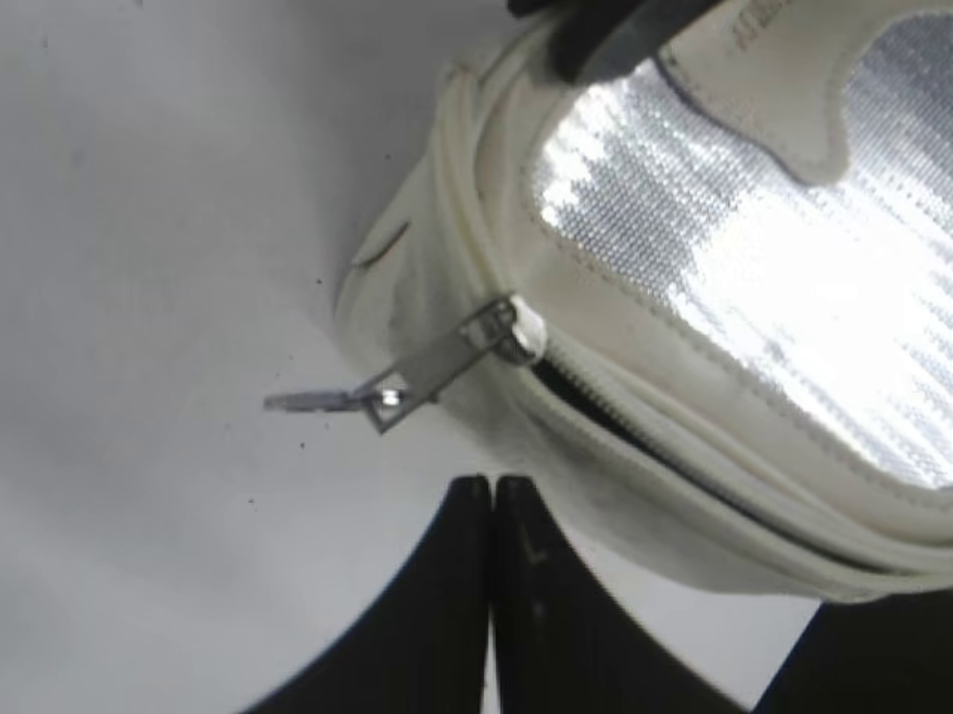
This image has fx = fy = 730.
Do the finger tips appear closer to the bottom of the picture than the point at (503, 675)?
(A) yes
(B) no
B

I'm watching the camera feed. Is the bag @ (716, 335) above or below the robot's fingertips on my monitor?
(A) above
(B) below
A

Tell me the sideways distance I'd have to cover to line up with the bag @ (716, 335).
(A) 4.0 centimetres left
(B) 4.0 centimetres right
B

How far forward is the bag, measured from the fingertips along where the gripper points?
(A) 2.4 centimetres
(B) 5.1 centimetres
A

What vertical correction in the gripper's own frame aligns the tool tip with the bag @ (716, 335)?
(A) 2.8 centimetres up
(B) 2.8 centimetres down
A

